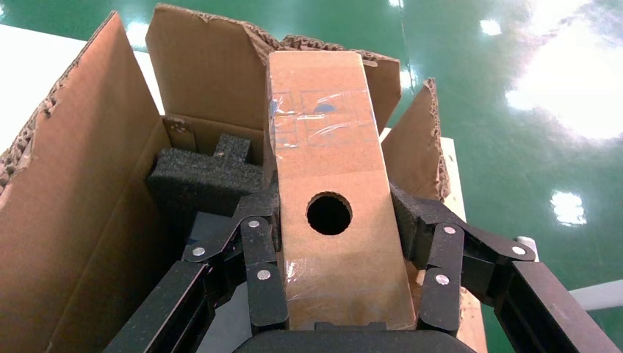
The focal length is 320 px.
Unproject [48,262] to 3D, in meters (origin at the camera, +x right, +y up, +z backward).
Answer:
(-0.205, -0.064, -0.246)

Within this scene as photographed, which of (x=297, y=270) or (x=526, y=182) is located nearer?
(x=297, y=270)

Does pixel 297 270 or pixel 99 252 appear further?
pixel 99 252

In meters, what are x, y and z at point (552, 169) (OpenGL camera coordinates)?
(1.391, 0.061, -1.844)

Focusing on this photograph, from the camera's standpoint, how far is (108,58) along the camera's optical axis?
282 millimetres

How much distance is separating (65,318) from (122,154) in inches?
6.21

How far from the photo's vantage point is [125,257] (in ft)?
1.202

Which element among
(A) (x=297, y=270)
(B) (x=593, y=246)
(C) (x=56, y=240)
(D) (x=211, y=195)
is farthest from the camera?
(B) (x=593, y=246)

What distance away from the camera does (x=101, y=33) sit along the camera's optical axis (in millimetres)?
267

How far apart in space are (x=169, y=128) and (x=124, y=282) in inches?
7.85

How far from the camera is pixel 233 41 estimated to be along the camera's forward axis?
0.316m

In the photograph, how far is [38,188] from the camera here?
8.79 inches

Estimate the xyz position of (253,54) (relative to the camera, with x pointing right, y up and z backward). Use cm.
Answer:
(-6.2, 12.9, -32.8)

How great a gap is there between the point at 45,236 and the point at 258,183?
0.207m

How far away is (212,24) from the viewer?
30.3 centimetres

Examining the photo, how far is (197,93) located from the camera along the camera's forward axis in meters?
0.383

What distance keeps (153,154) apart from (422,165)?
320 mm

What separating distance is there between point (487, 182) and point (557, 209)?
0.415m

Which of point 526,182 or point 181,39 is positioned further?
point 526,182

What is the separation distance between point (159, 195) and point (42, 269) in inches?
6.87

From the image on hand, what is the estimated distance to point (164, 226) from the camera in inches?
18.55

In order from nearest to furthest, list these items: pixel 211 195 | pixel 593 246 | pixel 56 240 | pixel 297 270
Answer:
pixel 297 270 → pixel 56 240 → pixel 211 195 → pixel 593 246

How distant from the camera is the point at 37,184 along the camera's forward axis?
22.2 cm
